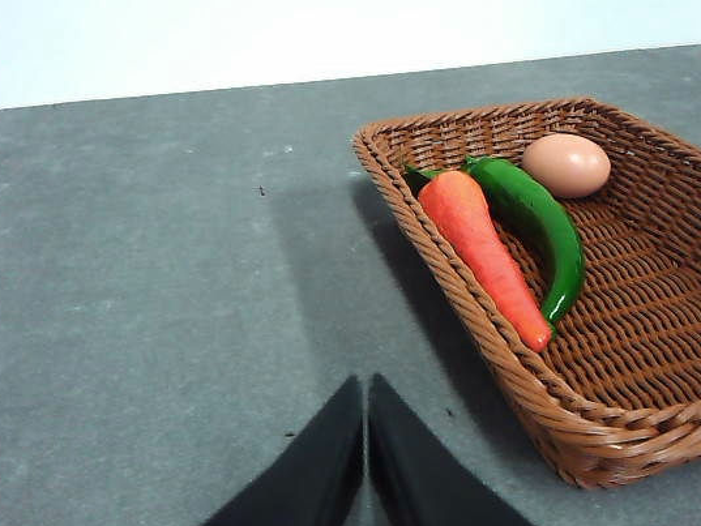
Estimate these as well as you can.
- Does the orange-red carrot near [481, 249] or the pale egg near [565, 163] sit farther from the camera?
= pale egg
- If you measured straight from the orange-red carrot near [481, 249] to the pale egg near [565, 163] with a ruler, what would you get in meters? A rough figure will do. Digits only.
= 0.13
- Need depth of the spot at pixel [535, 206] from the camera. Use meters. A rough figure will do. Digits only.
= 0.35
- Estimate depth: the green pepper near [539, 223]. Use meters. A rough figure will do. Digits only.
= 0.35
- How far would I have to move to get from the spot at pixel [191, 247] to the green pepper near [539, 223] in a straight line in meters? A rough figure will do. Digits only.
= 0.23
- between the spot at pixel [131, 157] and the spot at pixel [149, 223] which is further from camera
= spot at pixel [131, 157]
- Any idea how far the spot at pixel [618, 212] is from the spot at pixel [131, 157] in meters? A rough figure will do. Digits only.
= 0.42
